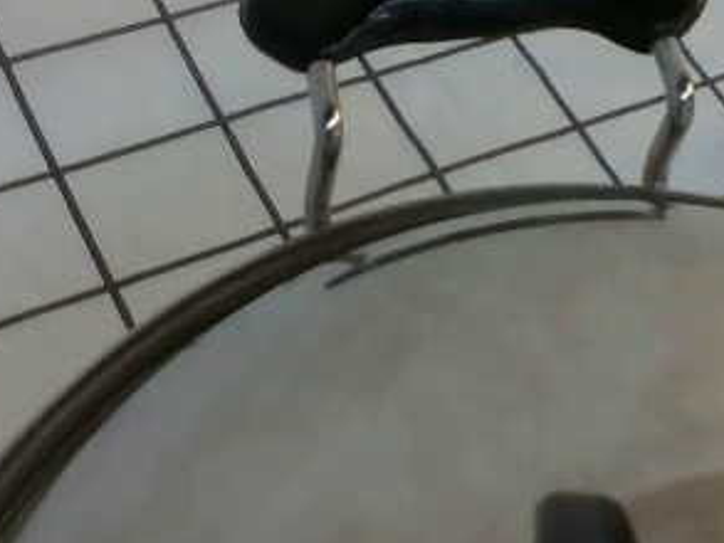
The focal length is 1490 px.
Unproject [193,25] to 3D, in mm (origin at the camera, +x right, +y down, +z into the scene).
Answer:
(-55, -80, 488)

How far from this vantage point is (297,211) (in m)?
0.443

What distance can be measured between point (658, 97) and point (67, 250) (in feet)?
0.639

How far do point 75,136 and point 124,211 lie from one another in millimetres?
34

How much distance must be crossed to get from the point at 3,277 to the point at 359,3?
0.621 feet

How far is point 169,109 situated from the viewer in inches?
18.41

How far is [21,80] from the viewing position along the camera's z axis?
472 millimetres

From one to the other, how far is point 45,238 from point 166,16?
0.311 feet

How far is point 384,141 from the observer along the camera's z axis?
0.464 metres

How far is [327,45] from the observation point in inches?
10.93

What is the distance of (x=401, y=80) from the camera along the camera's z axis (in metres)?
0.480

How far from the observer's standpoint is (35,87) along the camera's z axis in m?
0.471

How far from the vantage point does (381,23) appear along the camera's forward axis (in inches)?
10.96

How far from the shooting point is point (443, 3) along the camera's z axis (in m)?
0.280

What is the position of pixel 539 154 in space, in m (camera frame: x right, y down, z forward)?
(0.056, -0.037, 0.465)

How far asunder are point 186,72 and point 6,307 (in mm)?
102

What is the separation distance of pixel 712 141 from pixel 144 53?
18.4cm

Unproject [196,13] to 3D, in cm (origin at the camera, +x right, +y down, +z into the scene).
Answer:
(-5.4, -8.5, 49.1)
